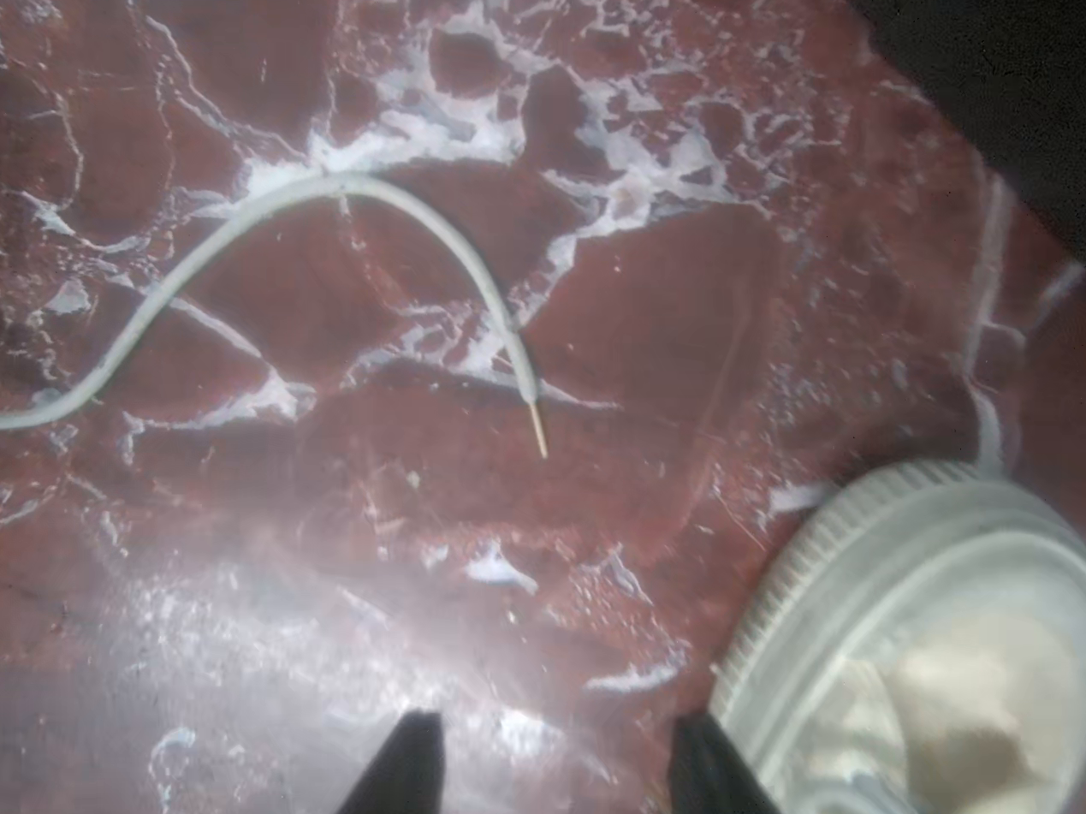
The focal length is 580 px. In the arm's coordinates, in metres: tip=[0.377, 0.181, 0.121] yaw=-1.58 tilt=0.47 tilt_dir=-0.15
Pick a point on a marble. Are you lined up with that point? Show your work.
Marble: pixel (191, 617)
Spot straight below the gripper: (536, 566)
Error right in the picture ≈ -0.119 m
Error up in the picture ≈ -0.016 m
Picture right, in the arm's axes = (cos(yaw), sin(yaw)) = (cos(-1.58), sin(-1.58)) = (-0.009, -1.000)
Picture up, in the arm's axes = (-sin(yaw), cos(yaw)) = (1.000, -0.009)
Move = error right × picture right + error up × picture up = -0.119 × (-0.009, -1.000) + (-0.016) × (1.000, -0.009) = (-0.015, 0.119) m
Target = tip + move = (0.377, 0.181) + (-0.015, 0.119) = (0.362, 0.300) m
Length of the move = √((-0.015)² + 0.119²) = 0.120 m
Lined up (within 0.02 m)? 0.120 ≥ 0.02, so no
